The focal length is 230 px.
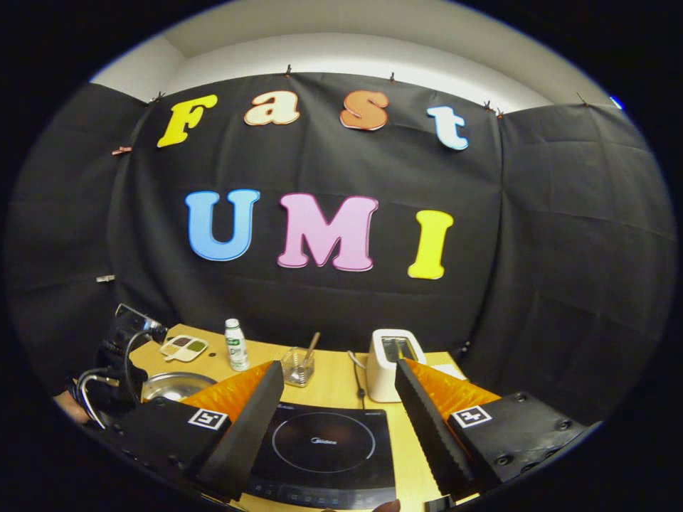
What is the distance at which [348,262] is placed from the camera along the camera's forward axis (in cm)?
91.0

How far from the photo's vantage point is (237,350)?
592 millimetres

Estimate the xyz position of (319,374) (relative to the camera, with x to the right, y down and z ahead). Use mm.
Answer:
(-69, 429, 640)

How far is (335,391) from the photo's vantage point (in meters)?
0.551

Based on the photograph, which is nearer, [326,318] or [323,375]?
[323,375]

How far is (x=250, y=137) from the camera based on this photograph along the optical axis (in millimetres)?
833

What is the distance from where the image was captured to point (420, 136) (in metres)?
0.865

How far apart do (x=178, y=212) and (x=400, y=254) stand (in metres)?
0.980

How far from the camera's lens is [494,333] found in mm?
862

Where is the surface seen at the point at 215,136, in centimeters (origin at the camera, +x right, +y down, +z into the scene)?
(-57.1, -62.2, 79.3)

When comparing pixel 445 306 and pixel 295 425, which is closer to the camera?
pixel 295 425

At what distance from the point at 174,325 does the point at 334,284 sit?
83.8 cm

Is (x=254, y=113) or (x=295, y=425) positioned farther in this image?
(x=254, y=113)

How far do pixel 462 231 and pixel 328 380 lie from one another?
865mm

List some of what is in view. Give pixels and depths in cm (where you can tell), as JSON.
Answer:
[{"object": "cooktop", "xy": [324, 445]}, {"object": "pot", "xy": [175, 385], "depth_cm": 38.7}]

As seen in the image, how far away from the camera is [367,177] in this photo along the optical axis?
34.54 inches

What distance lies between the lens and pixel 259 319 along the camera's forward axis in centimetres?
92.3

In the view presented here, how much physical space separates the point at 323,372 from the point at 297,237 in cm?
57.6
